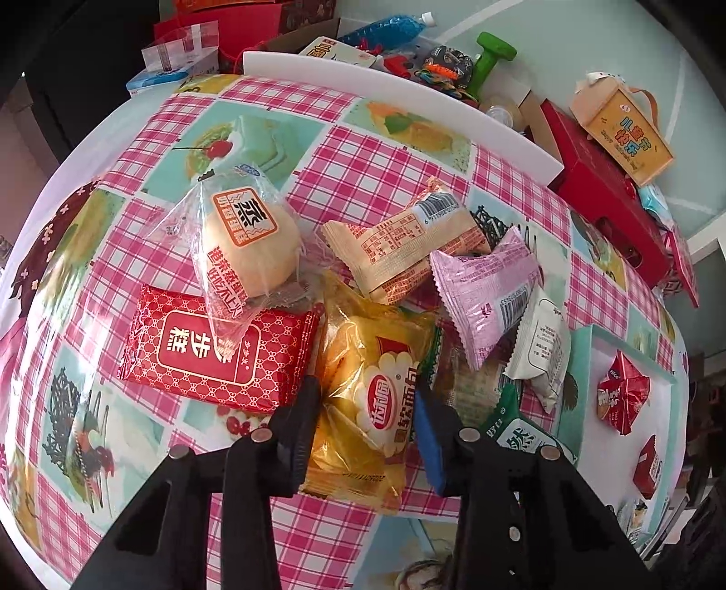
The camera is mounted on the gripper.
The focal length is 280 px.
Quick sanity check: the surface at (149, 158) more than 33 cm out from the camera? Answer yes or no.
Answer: no
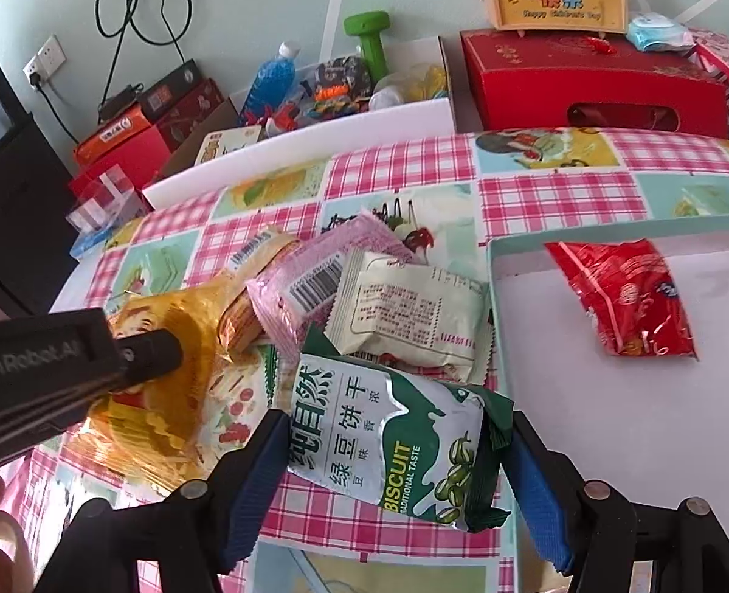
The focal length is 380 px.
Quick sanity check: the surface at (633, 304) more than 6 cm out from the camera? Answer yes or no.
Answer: yes
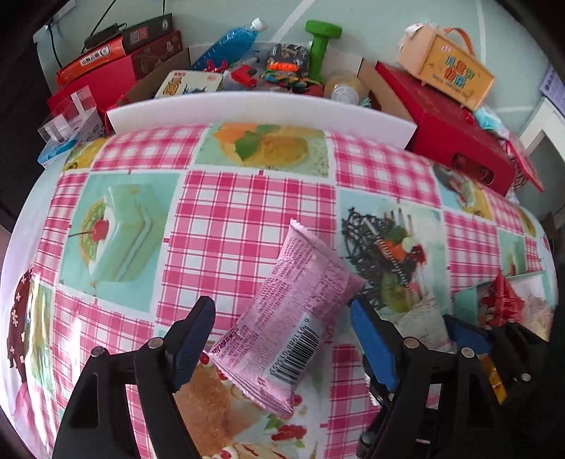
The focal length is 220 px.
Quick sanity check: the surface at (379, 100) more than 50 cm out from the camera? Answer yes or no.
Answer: no
